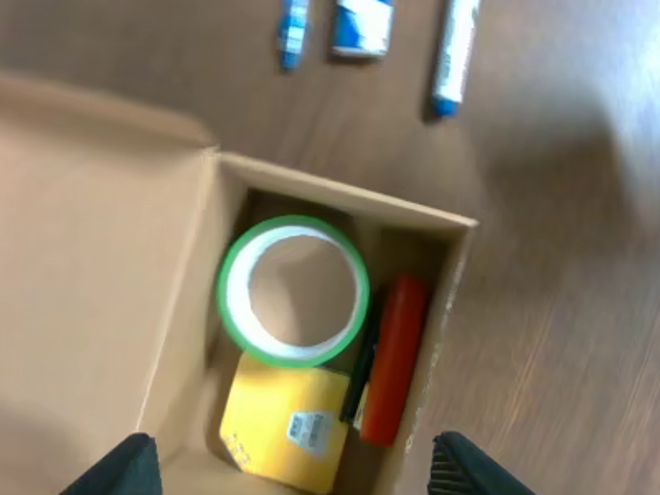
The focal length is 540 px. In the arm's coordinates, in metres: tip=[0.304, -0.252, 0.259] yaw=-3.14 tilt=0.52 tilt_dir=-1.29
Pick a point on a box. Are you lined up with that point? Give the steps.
Box: pixel (38, 345)
Where the gripper would land: (359, 340)
Error right in the image: about -0.164 m
Error up in the image: about 0.000 m
Image right, in the arm's axes = (cos(yaw), sin(yaw)) = (cos(-3.14), sin(-3.14)) = (-1.000, -0.002)
Image up, in the arm's axes = (-sin(yaw), cos(yaw)) = (0.002, -1.000)
Move = error right * image right + error up * image up = -0.164 * (-1.000, -0.002) + 0.000 * (0.002, -1.000) = (0.164, 0.000) m
Target = tip + move = (0.304, -0.252) + (0.164, 0.000) = (0.468, -0.252) m
Distance to move = sqrt(0.164^2 + 0.000^2) = 0.164 m
Lined up (within 0.02 m)? 0.164 >= 0.02, so no
